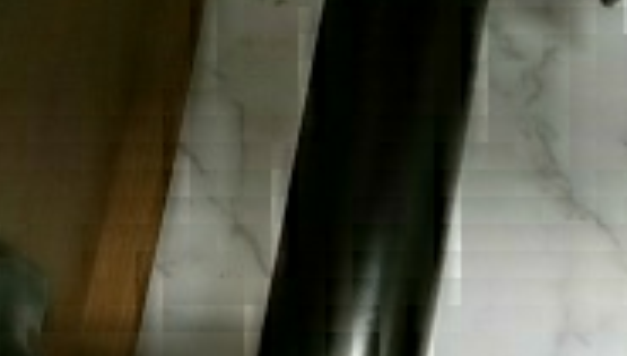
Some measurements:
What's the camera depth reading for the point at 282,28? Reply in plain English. Its depth is about 209 millimeters.
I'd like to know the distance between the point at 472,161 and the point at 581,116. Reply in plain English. Straight line: 23 millimeters.
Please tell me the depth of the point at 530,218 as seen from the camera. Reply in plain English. 201 millimeters from the camera.
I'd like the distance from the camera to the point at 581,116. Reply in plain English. Roughly 203 millimeters from the viewpoint.
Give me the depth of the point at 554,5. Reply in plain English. About 206 millimeters.
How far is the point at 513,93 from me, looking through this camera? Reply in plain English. Maybe 205 millimeters.
